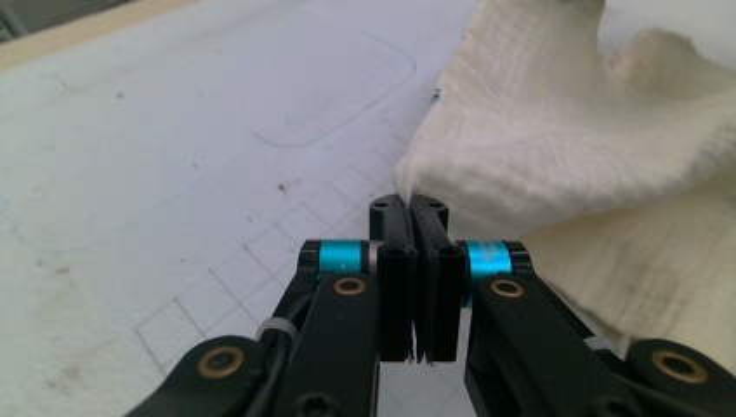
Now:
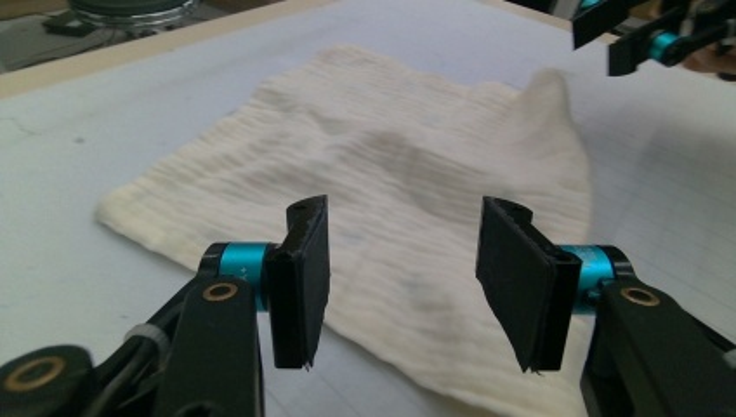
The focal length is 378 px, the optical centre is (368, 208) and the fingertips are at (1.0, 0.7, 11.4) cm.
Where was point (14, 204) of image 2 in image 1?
[68, 158]
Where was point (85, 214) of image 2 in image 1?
[132, 167]
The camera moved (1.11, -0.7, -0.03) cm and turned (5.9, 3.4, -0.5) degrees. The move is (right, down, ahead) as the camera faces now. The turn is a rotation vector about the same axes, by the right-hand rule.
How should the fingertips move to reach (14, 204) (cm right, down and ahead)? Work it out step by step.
In image 1: (68, 158)
Lens distortion: small
With the camera's turn undone = (68, 158) rotated by (-5.9, -3.4, 0.5) degrees = (33, 193)
Parallax in x = 33 - 14 = 19 px
Pixels from centre = 33 - 368 = -335 px
Depth = (focal length * move right - pixels from centre * move ahead) / parallax = (378 * 1.11 - (-335) * (-0.03)) / 19 = (419.58 - 10.05) / 19 = 409.53 / 19 = 21.6 cm
Right of the camera ≈ -20.4 cm
Down from the camera ≈ -0.2 cm
From the fingertips = (right, down, depth) - fingertips = (-20.4, -0.2, 21.6) - (1.0, 0.7, 11.4) = (-21.4, -0.9, 10.2) cm
Between the fingers? no
